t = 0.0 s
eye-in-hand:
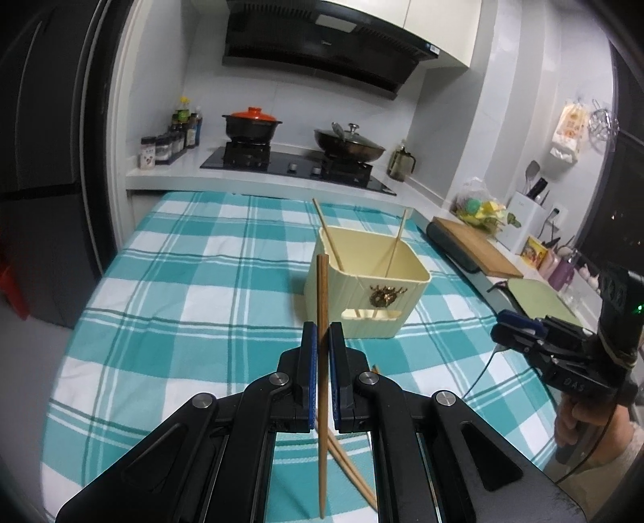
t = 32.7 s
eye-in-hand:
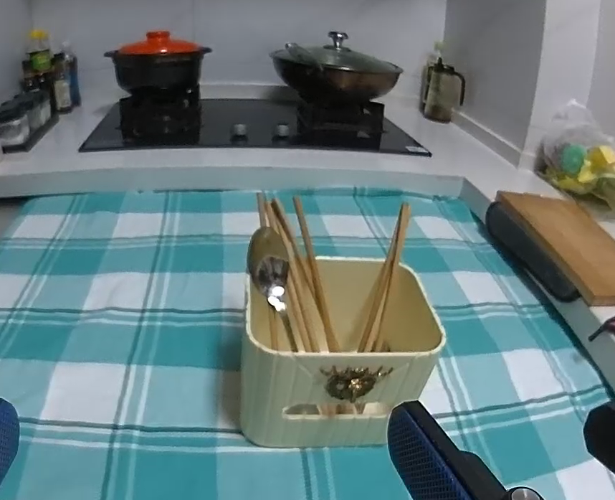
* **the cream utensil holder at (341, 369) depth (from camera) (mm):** 318
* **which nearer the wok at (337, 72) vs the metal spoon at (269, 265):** metal spoon
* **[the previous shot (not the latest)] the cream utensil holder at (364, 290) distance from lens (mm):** 310
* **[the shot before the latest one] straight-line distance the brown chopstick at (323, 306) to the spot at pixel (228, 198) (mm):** 646
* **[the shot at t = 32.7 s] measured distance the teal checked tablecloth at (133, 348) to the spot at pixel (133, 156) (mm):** 457
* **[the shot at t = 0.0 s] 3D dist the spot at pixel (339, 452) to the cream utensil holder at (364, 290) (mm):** 202
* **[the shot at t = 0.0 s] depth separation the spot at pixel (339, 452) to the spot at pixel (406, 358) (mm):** 142
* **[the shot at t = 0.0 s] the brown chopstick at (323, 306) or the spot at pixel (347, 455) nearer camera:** brown chopstick at (323, 306)
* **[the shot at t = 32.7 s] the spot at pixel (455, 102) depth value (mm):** 1224
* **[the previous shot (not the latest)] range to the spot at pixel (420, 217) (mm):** 831
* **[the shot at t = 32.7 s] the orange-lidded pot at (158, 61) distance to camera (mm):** 852
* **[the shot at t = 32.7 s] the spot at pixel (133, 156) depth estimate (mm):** 774
